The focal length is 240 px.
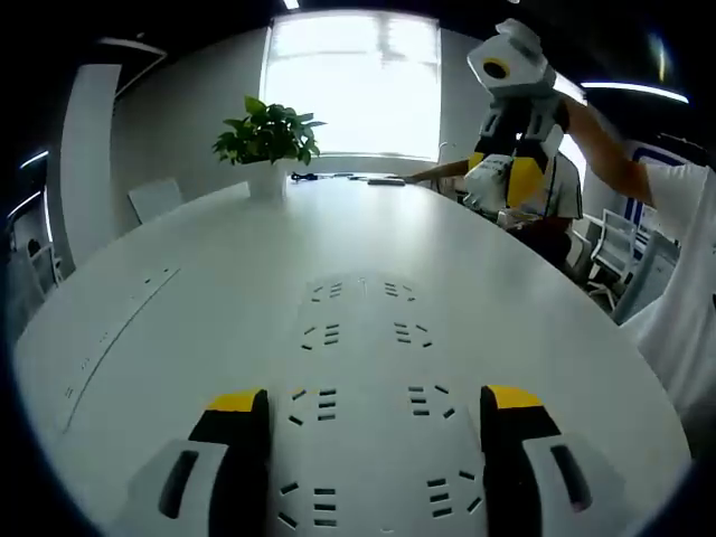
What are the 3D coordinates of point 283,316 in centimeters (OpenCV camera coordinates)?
(-7.0, 2.8, 18.5)

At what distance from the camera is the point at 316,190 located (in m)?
0.790

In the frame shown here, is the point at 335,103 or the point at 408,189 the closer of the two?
the point at 408,189

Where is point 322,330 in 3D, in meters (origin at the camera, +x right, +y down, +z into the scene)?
(-0.026, 0.028, 0.133)

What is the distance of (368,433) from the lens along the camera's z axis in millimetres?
78

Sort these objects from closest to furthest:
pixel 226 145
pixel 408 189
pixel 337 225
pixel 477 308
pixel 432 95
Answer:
pixel 477 308, pixel 337 225, pixel 226 145, pixel 408 189, pixel 432 95

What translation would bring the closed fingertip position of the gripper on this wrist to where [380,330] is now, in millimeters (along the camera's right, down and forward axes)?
(10, -23, 7)

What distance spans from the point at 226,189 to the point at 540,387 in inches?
56.44

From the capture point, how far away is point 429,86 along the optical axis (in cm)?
167.7

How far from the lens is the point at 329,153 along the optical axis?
6.506 ft

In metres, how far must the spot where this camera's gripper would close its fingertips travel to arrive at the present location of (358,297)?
0.054

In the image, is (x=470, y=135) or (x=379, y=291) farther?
(x=470, y=135)

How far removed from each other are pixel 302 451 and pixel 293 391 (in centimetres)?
3.3

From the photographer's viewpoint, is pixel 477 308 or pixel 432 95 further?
pixel 432 95

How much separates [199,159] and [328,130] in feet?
4.516

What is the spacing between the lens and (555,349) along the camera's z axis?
14.7cm

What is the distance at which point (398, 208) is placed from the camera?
0.538 meters

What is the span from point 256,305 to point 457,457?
190mm

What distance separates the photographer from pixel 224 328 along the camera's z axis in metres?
0.166

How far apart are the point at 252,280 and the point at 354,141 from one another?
2186 mm

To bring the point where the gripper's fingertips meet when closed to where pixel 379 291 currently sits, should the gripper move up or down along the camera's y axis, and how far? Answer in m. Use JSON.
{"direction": "up", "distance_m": 0.044}

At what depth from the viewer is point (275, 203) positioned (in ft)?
1.990

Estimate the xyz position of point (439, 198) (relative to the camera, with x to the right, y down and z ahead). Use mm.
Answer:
(231, -274, 720)

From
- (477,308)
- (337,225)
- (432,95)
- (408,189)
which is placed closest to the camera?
(477,308)

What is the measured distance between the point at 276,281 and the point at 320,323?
0.118 meters

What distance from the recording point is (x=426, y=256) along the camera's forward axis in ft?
0.971

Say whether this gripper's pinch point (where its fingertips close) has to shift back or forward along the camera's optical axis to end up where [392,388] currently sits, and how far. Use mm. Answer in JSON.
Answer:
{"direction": "back", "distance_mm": 26}
